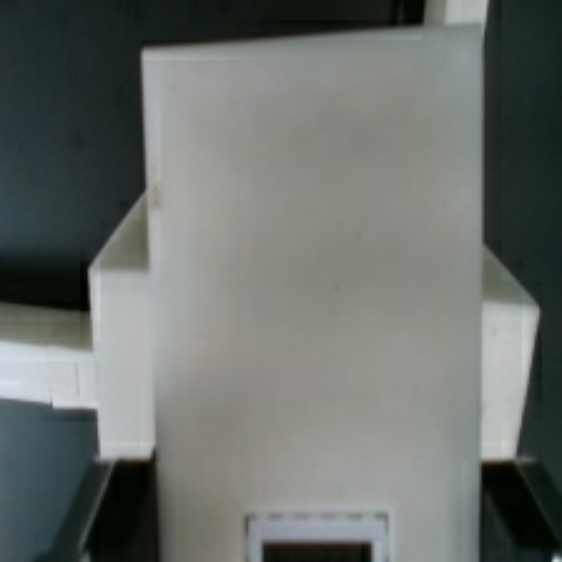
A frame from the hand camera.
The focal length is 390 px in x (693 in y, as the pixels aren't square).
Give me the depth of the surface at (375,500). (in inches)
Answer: Around 3.0 inches
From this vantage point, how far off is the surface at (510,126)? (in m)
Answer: Around 0.232 meters
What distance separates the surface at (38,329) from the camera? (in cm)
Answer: Around 23.0 centimeters
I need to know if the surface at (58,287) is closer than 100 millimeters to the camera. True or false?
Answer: False
